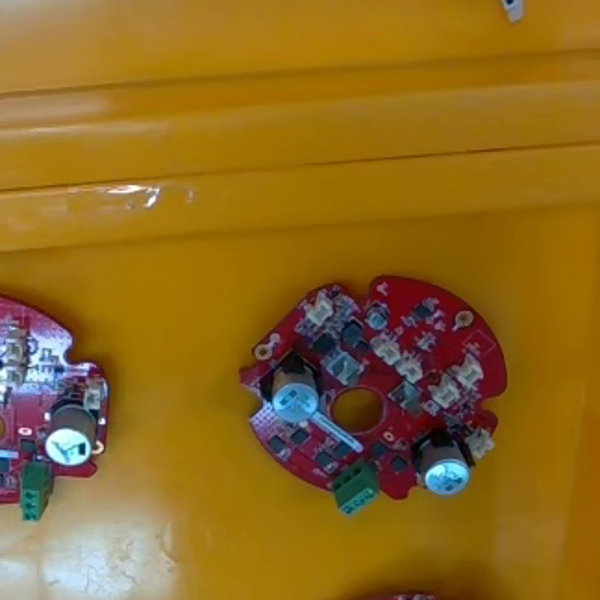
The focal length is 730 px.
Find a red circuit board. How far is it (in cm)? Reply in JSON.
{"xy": [408, 345], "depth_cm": 25.1}
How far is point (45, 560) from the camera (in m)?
0.291
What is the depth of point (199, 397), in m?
0.268
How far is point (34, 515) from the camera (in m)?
0.263
